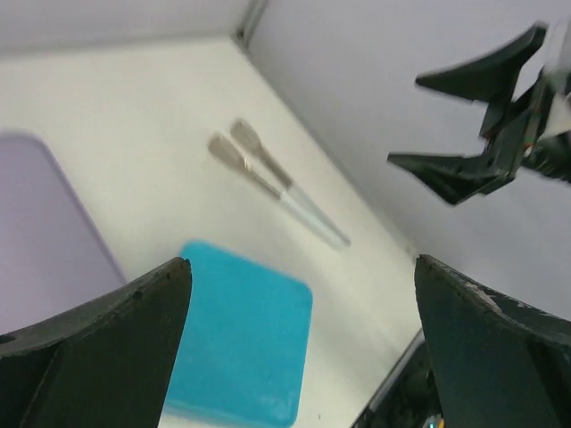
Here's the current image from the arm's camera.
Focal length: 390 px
<question>In terms of distance from the camera, by what margin does the point at <524, 155> exceed the point at <139, 347>?
(a) 62 millimeters (b) 103 millimeters (c) 173 millimeters</question>
<answer>c</answer>
<question>Depth of the point at <94, 117> from the viewer?
(a) 917 millimeters (b) 2329 millimeters (c) 1461 millimeters (d) 575 millimeters</question>
<answer>d</answer>
<question>How far are the point at <533, 219> and the point at <157, 203> from each other?
(a) 362 millimeters (b) 210 millimeters (c) 624 millimeters</question>
<answer>c</answer>
<question>Checking: how far is the point at <157, 203> from my camera right now?
(a) 552 millimeters (b) 275 millimeters</question>
<answer>a</answer>
<question>How far apart, point to point, are the point at <203, 98> and the point at <139, 347>?
(a) 654 millimeters (b) 1088 millimeters</question>
<answer>a</answer>
<question>Guess how far the point at <533, 219> is from the lens.
(a) 1172 millimeters (b) 2109 millimeters (c) 651 millimeters (d) 362 millimeters</question>
<answer>c</answer>
<question>Report the depth value at the point at <203, 98>.
(a) 338 millimeters (b) 1452 millimeters (c) 3010 millimeters (d) 701 millimeters</question>
<answer>d</answer>
<question>The point at <452, 119> closer than 940 millimeters to the lens?
(a) No (b) Yes</question>
<answer>b</answer>
